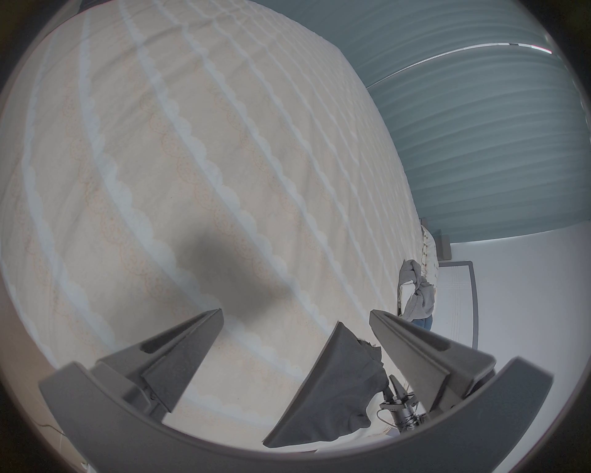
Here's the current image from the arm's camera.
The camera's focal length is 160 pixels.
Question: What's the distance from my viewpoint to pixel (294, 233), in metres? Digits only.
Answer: 0.192

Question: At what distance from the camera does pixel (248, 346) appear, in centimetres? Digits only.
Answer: 13.5

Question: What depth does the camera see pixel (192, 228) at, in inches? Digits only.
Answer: 4.7

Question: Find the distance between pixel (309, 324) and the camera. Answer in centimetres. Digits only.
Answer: 19.2

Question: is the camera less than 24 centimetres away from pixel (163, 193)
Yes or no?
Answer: Yes

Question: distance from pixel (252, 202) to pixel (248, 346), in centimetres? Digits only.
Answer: 14.5

